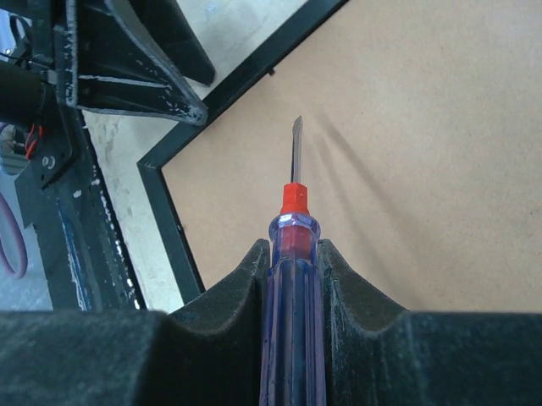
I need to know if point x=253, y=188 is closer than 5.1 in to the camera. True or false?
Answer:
False.
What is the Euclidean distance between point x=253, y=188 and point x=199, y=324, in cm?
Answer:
18.1
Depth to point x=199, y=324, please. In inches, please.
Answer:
2.7
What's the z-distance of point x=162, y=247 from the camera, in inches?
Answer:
12.4
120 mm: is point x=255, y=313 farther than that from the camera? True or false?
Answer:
False.
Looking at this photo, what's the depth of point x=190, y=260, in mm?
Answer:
267
